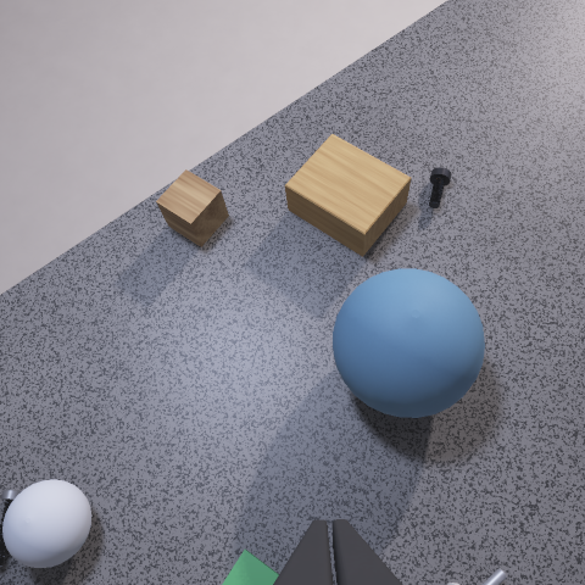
Prompt: How far are you from point (436, 100)? Measure from the fingertips. Answer in inches. Reply in plain English.
Response: The Euclidean distance from the gripper fingertips to point (436, 100) is 12.3 inches.

Prompt: Which way must you shift to be aligned with the block at (347, 194): left or right? Reply in plain English.
Response: With the gripper as reference, the block at (347, 194) sits to the right.

Prompt: Operator check: the ball at (46, 523) left or right of TCP? Reply in plain English.
Response: Relative to my fingers, the ball at (46, 523) is on my left.

Prompt: Give the horizontal offset in the image from the fingertips to the ball at (408, 343). Answer in inches. Reply in plain English.
Response: The left-right offset of the ball at (408, 343) with respect to the end effector is 1.5 inches right.

Prompt: Side offset from my fingertips to the block at (193, 207) in inches? Reply in plain English.
Response: The side offset from the fingertips to the block at (193, 207) works out to 2.4 inches left.

Prompt: How far left/right must the TCP travel to sit in line with the bolt at (439, 183) in inches? Reply in plain English.
Response: The TCP must translate sideways to align with the bolt at (439, 183), by 3.0 inches right.

Prompt: if the hand moves 2.4 inches straight ahead, does it still fall short of the ball at (408, 343)
(Y/N)
Response: Y.

Prompt: How big is the gap between the gripper tips and point (472, 338) in inches? Reply in plain English.
Response: Straight-line range from the fingertips to point (472, 338): 5.8 inches.

